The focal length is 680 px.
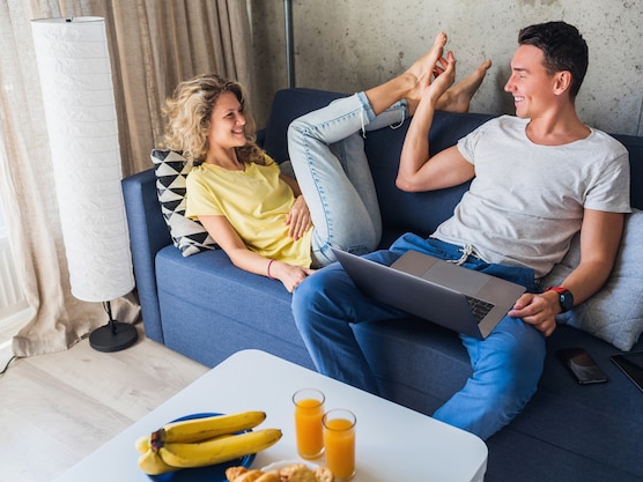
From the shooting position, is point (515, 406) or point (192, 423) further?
point (515, 406)

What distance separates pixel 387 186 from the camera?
96.6 inches

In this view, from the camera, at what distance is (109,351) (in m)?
2.56

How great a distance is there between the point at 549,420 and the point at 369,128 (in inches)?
47.7

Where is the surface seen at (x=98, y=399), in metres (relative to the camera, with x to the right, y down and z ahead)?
(-0.75, 0.54, 2.29)

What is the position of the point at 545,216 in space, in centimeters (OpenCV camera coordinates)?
(65, -7, 197)

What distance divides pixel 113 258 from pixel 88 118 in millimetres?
499

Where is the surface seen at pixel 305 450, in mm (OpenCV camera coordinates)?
(-32, 422, 1372)

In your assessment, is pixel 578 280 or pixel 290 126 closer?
pixel 578 280

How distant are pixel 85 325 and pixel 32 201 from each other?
1.75 ft

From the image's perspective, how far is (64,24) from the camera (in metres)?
2.06

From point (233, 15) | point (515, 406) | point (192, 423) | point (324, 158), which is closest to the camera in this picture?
point (192, 423)

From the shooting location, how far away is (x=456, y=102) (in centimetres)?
242

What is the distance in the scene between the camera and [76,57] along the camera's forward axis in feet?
6.92

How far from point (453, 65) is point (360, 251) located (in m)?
0.68

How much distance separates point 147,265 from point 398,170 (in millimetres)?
963

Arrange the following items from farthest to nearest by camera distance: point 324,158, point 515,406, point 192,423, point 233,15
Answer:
point 233,15 → point 324,158 → point 515,406 → point 192,423

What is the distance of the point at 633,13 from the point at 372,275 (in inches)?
55.4

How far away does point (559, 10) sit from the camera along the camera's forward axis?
246 cm

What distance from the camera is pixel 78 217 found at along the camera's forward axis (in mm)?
2297

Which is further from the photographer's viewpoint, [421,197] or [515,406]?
[421,197]

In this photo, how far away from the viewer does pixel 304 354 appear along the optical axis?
6.98 feet

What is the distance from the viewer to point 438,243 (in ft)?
6.94
